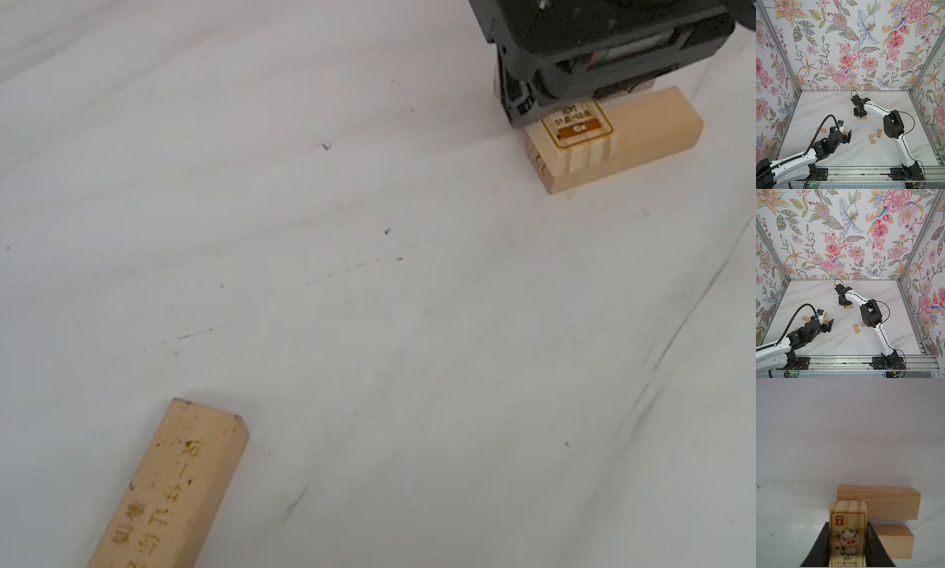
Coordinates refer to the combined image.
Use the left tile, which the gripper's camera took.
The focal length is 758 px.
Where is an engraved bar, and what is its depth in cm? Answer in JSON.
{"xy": [162, 541], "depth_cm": 22.5}
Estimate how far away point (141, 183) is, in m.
0.321
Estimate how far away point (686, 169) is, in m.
0.339
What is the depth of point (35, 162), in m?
0.325
